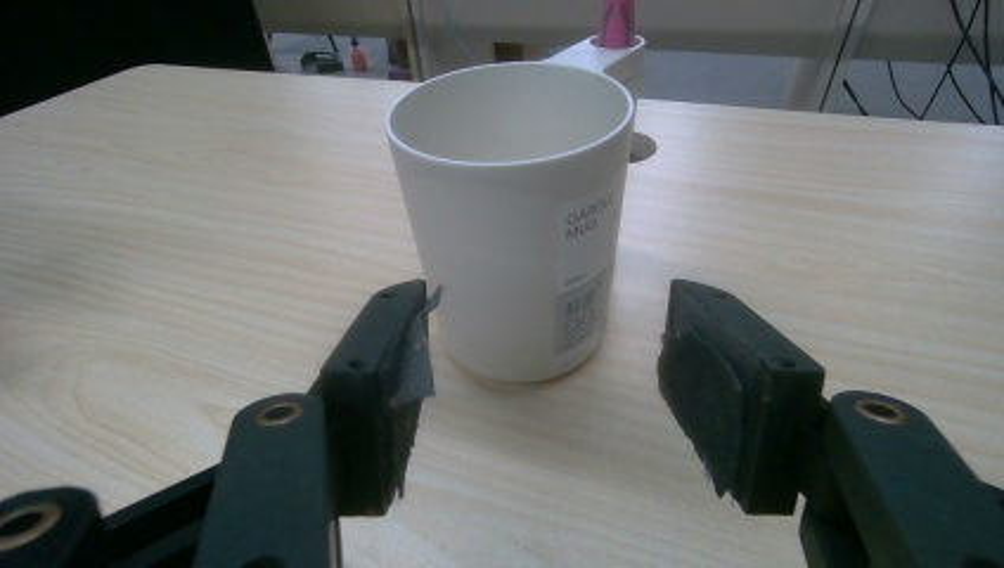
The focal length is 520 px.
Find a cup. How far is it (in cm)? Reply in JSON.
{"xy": [510, 131], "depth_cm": 19.4}
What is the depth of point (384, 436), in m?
0.073
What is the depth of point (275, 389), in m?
0.207
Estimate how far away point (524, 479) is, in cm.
17.1
